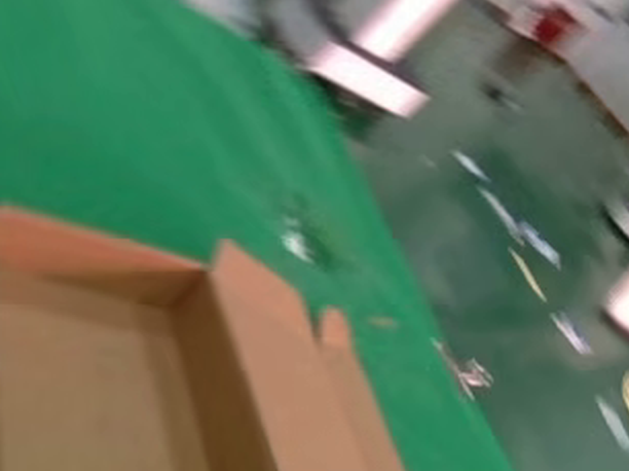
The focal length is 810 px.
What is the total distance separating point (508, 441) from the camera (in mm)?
2558

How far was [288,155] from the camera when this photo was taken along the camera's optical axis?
98.3cm

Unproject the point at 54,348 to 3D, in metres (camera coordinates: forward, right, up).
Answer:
(0.526, -0.172, -0.075)

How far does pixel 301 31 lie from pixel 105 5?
2309 mm

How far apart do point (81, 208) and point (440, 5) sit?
2871 millimetres

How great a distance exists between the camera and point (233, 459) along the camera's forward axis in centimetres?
54.8

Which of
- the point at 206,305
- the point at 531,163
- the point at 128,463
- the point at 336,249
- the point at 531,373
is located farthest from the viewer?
the point at 531,163

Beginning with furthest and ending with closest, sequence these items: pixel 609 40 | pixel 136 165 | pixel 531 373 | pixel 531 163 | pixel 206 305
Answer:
1. pixel 609 40
2. pixel 531 163
3. pixel 531 373
4. pixel 136 165
5. pixel 206 305

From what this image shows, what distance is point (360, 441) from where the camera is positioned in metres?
0.697

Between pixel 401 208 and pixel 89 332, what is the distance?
9.145 feet

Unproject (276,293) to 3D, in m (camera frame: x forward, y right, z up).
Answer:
(0.708, -0.034, -0.050)

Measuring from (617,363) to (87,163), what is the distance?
3531 millimetres

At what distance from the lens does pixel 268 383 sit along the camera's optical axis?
59.2 cm

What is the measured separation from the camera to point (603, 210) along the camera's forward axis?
5720 millimetres

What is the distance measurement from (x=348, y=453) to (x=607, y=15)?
6.819 metres

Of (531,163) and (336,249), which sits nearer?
(336,249)

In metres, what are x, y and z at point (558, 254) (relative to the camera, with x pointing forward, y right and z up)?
(4.316, 1.272, -0.094)

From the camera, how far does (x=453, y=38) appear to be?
6316mm

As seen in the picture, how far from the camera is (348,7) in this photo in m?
3.346

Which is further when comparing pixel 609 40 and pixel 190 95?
pixel 609 40

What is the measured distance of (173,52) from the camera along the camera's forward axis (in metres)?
0.950

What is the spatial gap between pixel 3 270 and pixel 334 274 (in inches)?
15.81

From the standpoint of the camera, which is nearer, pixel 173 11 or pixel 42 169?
pixel 42 169
